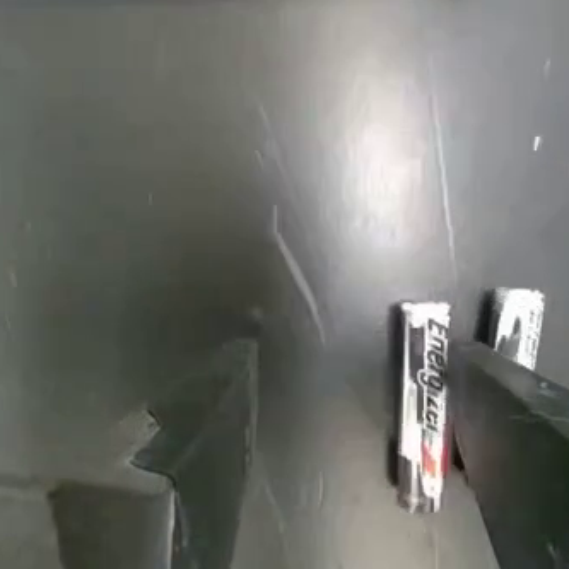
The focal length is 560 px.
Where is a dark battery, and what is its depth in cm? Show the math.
Position in the image: (424, 407)
Endpoints: (422, 303), (422, 511)
Apparent size = 511 - 303 = 208 px
Real size ≈ 4.4 cm
Depth = focal length × real size / apparent size = 560 × 4.4 / 208 = 11.8 cm
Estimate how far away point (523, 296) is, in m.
0.116
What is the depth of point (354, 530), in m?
0.119
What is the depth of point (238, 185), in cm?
11.6
